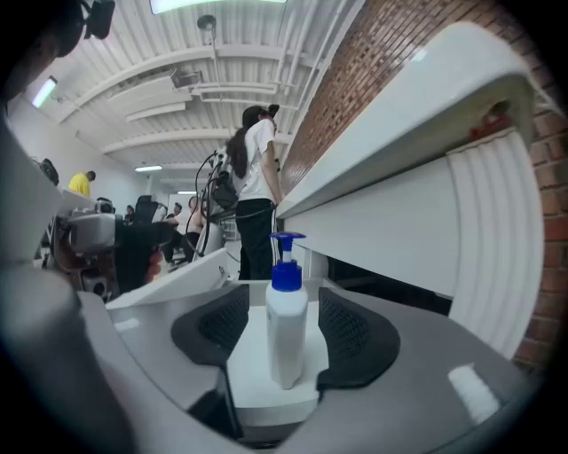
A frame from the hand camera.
(1) What distance is point (315,228) from the camera at?
Solution: approx. 26.9 cm
(2) Estimate the distance between the camera and point (312,291).
Solution: approx. 28.8 cm
(3) For this photo, is the pump bottle at (285,332) or point (252,142) closer to the camera?
Solution: the pump bottle at (285,332)
(4) Please identify which of point (186,134) and point (272,298) is nearest the camera.
Solution: point (272,298)
(5) How far is point (303,217) from me, looking through this camera?
Solution: approx. 34.6 cm
